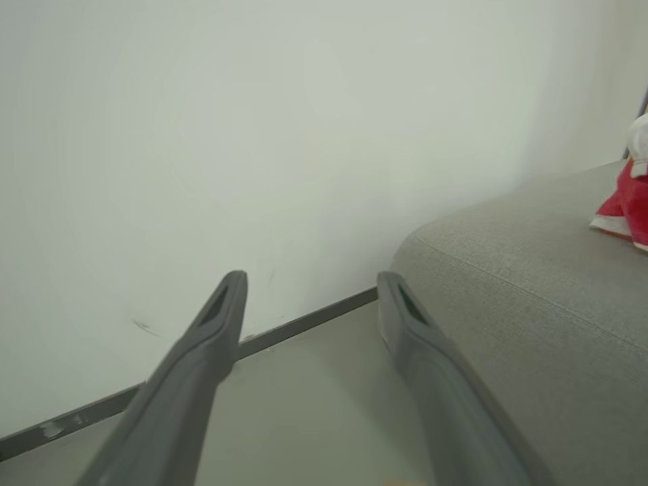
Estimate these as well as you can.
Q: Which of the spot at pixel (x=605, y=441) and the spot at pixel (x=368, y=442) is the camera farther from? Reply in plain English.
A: Of the spot at pixel (x=605, y=441) and the spot at pixel (x=368, y=442), the one sitting further away is the spot at pixel (x=368, y=442).
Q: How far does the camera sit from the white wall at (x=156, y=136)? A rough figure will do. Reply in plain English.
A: The white wall at (x=156, y=136) has a depth from the camera of 524 mm.
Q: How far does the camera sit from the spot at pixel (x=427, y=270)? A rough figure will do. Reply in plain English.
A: Looking through the camera, the spot at pixel (x=427, y=270) is about 538 mm away.
